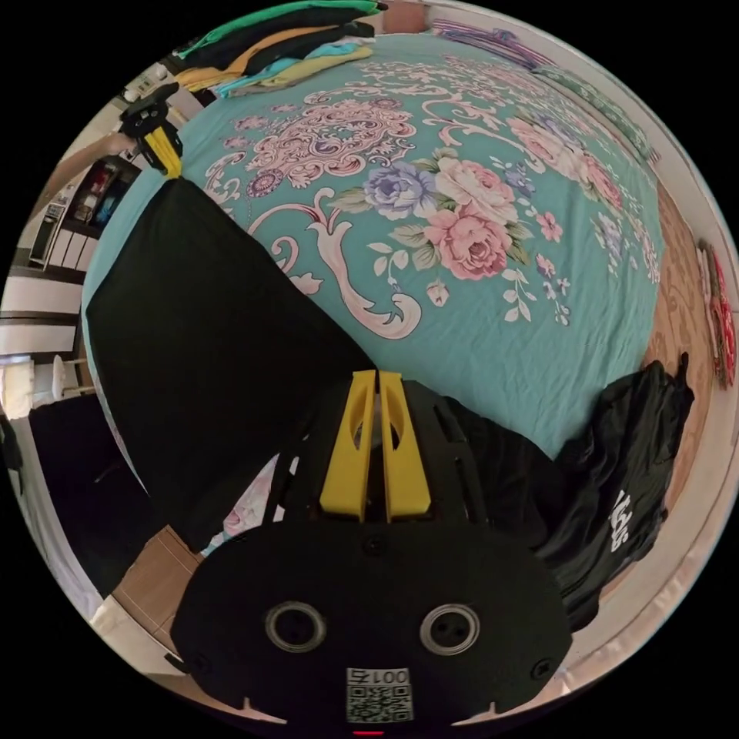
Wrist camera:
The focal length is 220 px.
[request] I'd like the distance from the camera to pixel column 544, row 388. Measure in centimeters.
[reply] 21 centimeters.
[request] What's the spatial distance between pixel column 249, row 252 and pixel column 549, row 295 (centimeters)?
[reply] 36 centimeters.
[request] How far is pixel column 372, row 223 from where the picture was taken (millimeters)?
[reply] 201 millimeters.
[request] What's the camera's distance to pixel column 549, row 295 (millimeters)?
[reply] 197 millimeters.
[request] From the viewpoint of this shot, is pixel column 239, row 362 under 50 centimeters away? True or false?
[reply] True.
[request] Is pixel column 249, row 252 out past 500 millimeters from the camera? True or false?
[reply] False.
